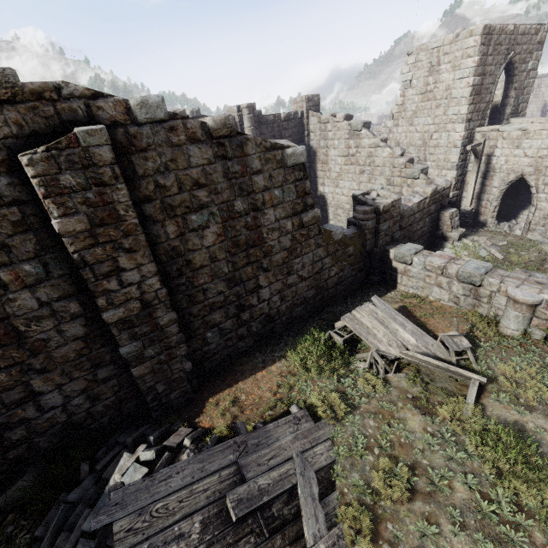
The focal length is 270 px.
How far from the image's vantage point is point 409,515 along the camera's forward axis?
15.2 ft

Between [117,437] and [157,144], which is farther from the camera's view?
[117,437]

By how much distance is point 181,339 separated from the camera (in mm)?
6918

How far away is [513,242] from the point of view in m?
13.1

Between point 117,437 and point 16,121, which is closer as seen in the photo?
point 16,121

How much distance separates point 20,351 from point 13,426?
1.83 metres

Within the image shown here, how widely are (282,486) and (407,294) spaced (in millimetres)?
8009

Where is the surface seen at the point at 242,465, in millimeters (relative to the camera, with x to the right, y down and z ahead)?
(-570, 3492, 5000)

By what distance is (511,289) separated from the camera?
7.61 metres

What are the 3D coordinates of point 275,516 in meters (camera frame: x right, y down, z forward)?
(0.02, 4.04, 4.55)

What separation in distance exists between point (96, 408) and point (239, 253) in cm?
520

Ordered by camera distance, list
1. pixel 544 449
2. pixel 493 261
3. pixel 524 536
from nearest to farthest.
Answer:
1. pixel 524 536
2. pixel 544 449
3. pixel 493 261

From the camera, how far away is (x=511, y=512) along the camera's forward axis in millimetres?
4516

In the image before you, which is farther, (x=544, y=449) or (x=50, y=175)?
(x=544, y=449)

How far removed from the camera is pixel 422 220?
507 inches

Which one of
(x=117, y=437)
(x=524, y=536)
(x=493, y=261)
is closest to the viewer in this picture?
(x=524, y=536)

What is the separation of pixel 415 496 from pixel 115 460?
604cm

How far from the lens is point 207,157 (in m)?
6.26

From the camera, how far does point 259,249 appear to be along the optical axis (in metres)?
7.97

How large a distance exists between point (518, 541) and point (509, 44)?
20891mm

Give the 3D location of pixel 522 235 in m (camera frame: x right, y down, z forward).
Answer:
(13.83, -2.12, 15.23)

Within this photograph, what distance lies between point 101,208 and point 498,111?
72.8 feet

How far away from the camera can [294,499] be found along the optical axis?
191 inches
